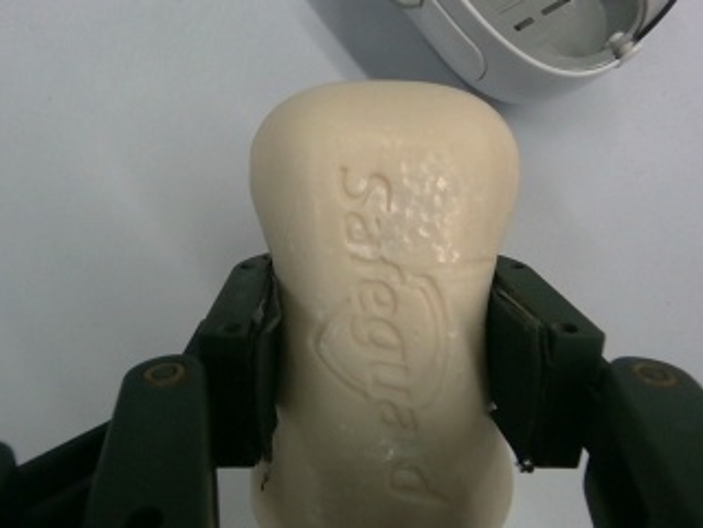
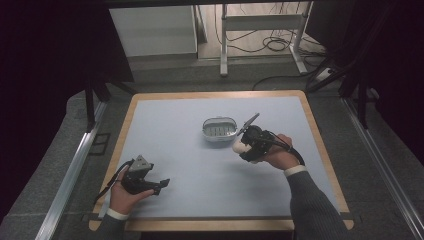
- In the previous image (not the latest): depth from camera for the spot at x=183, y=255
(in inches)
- 7.1 inches
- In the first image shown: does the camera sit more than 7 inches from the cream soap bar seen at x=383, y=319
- nope
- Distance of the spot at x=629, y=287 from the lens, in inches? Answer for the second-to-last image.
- 7.9 inches
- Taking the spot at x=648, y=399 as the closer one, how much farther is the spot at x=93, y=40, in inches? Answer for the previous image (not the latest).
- 4.8 inches
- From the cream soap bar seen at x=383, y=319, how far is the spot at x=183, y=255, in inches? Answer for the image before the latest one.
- 4.8 inches
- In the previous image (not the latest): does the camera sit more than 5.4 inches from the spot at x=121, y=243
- yep
